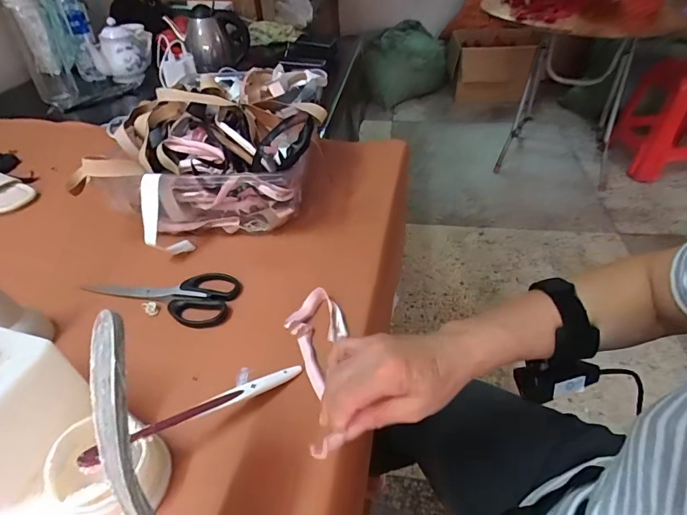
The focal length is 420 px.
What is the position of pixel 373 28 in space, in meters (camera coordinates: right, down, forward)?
(0.148, -1.147, 2.125)

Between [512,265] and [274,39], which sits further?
[512,265]

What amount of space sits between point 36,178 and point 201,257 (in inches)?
15.01

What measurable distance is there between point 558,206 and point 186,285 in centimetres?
169.6

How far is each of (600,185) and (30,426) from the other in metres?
2.10

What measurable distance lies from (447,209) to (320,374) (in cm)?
151.6

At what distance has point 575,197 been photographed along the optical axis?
71.32 inches

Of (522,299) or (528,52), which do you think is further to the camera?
(528,52)

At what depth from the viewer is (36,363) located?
1.025ft

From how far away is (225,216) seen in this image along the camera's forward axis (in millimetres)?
576

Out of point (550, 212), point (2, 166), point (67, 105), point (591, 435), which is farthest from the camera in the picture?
point (550, 212)

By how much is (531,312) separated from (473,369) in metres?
0.07

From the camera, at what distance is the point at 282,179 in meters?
0.51

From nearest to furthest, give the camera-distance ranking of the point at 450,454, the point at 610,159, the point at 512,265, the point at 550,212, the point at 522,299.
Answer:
the point at 522,299
the point at 450,454
the point at 512,265
the point at 550,212
the point at 610,159

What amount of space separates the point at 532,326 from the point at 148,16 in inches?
55.63

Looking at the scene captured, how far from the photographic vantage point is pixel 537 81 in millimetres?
2073

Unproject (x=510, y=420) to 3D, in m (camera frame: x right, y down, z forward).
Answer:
(0.203, 0.198, 0.513)

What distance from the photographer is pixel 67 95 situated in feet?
3.35

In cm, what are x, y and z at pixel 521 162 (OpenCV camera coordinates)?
(79.2, -42.1, 188.3)

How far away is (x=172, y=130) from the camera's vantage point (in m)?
0.61

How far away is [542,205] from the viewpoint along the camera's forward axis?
1.79 meters

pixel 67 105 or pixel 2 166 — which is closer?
pixel 2 166

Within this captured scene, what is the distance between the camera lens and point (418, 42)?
193.8cm
